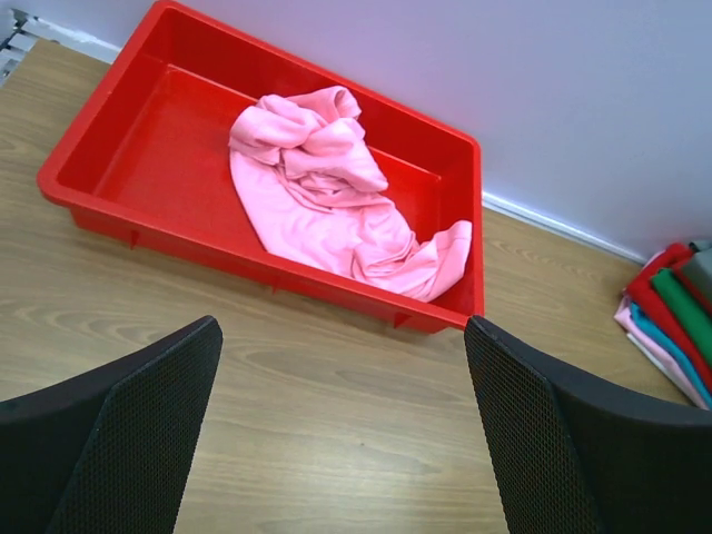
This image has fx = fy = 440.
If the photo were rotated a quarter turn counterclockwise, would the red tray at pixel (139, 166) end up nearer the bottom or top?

Bottom.

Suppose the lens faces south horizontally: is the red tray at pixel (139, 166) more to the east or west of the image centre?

East.

